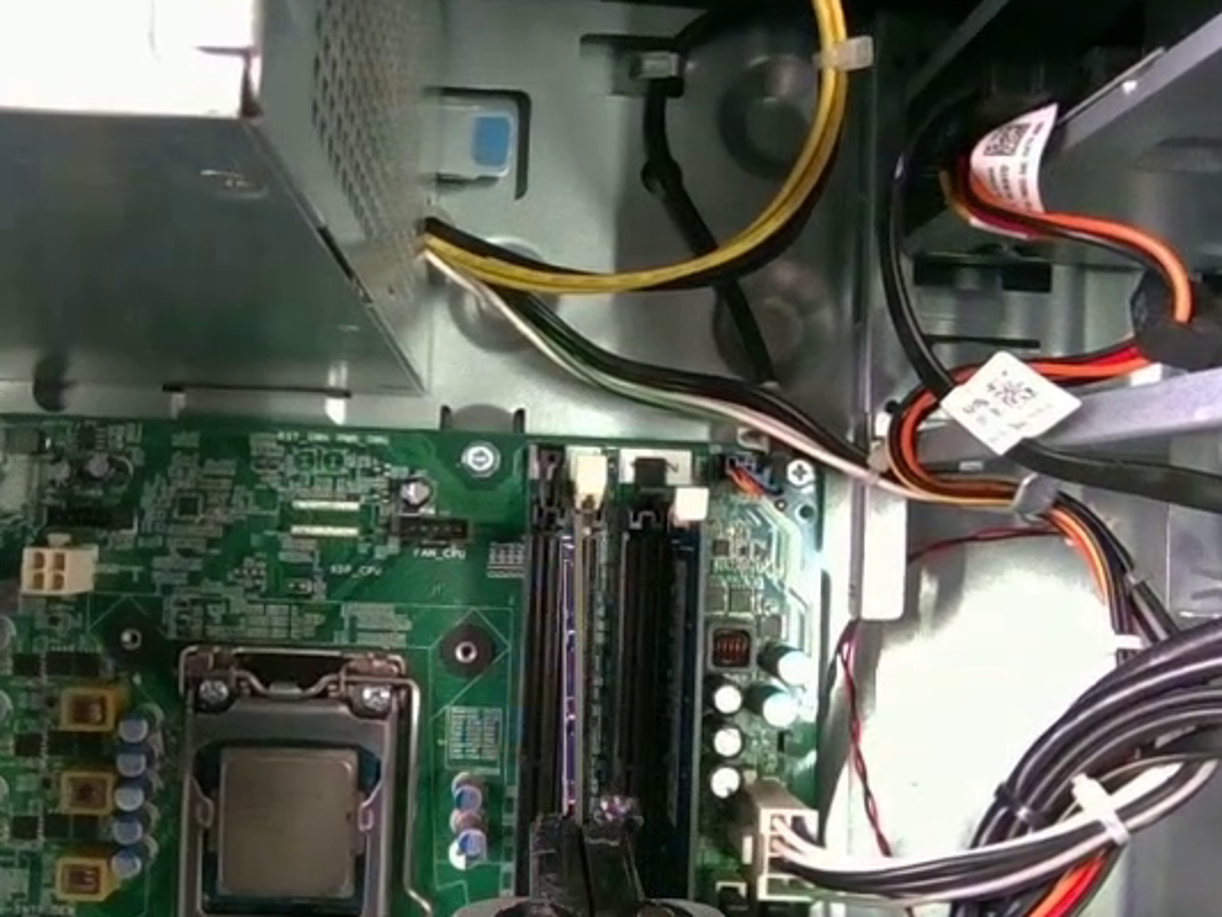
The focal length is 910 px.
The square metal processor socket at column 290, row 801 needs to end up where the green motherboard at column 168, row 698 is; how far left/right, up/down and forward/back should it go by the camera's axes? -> Left by 1.1 inches, up by 0.8 inches and forward by 0.2 inches.
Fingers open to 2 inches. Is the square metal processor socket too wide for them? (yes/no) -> No.
